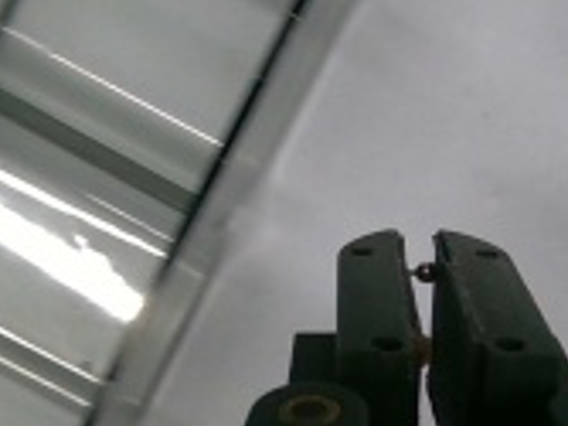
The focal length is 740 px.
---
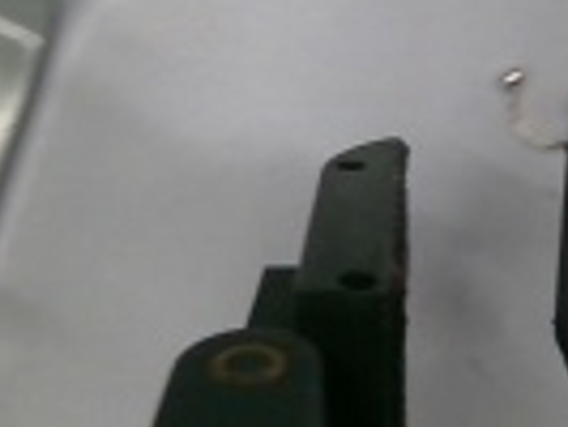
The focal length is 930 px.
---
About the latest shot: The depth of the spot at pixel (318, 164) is 0.13 metres.
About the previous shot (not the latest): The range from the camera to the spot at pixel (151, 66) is 0.16 metres.
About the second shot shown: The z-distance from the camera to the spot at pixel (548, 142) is 0.12 metres.
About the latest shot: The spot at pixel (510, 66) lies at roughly 0.12 metres from the camera.
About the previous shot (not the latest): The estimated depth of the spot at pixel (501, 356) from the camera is 0.07 metres.
